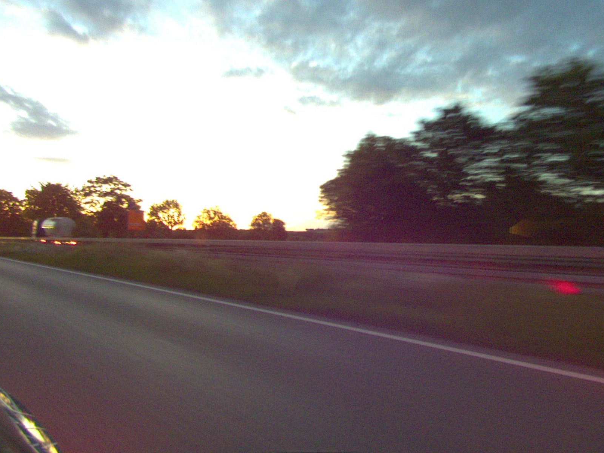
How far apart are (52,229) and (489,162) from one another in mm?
52687

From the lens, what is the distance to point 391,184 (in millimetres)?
21385

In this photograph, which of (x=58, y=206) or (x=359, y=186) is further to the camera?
(x=58, y=206)

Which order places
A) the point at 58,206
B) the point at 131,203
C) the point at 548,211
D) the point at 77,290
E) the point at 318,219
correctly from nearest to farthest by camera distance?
the point at 77,290 < the point at 548,211 < the point at 318,219 < the point at 131,203 < the point at 58,206

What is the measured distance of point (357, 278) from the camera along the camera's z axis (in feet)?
28.5

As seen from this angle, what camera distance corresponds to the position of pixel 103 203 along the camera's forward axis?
5666 cm

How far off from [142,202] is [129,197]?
317 centimetres

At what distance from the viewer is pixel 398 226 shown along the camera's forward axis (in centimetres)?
2274

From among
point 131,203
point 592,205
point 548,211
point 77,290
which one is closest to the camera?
point 77,290

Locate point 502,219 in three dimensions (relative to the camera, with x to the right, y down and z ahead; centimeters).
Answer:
(1052, -36, 1931)

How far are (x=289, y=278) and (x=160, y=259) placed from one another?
251 inches

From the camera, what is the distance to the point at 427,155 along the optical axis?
21172 millimetres

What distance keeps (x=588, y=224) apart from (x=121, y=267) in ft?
63.7

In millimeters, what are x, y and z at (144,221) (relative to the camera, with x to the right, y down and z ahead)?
(-20018, -698, 48811)

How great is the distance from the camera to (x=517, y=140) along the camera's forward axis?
18.1 metres

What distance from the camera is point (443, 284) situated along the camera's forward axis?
7.08 meters

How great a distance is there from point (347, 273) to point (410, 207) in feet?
55.5

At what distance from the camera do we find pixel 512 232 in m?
18.5

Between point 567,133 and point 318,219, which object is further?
point 318,219

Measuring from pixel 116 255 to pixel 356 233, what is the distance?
14143 mm

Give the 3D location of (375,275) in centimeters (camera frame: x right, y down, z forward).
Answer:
(148, 96, 749)

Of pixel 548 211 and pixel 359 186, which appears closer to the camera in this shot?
pixel 548 211

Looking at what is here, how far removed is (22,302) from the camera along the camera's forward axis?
838 cm
